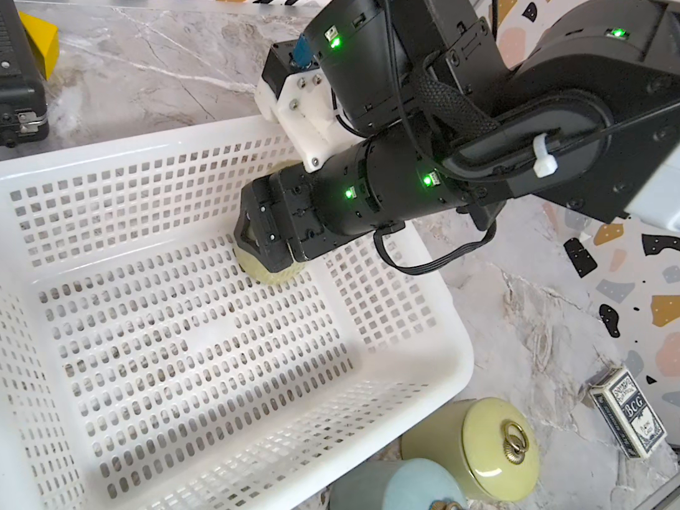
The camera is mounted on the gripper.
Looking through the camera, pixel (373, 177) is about 10.5 inches away.
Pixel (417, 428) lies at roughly 16.1 inches from the camera.
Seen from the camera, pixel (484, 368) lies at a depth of 20.6 inches.
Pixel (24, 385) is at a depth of 9.3 inches.
